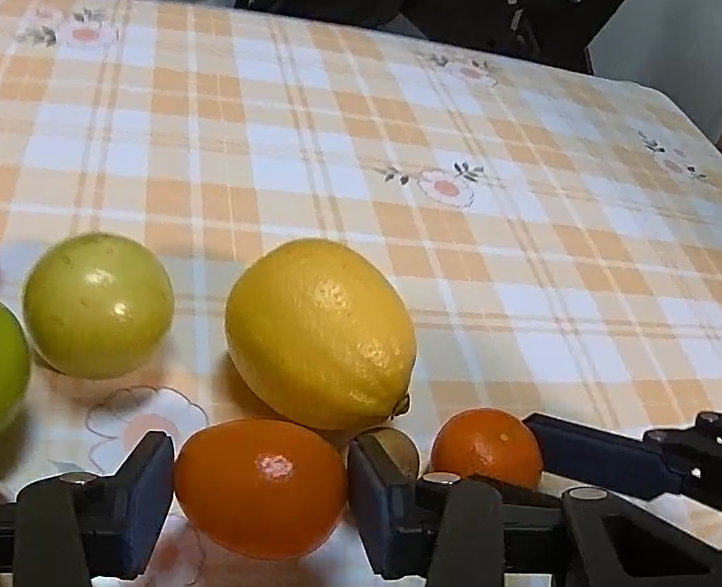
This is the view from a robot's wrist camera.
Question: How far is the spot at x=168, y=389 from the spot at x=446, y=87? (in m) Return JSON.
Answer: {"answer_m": 0.305}

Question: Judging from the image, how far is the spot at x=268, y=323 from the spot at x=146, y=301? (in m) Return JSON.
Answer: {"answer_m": 0.037}

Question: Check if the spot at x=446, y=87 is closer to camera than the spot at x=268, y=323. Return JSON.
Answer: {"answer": false}

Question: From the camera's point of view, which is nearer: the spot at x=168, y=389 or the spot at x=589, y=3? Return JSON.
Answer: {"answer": "spot at x=168, y=389"}

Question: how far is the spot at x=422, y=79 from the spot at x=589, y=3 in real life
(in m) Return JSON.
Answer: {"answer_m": 0.796}

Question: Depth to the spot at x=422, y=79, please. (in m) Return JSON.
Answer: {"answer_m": 0.434}

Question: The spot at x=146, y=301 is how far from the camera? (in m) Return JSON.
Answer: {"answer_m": 0.193}

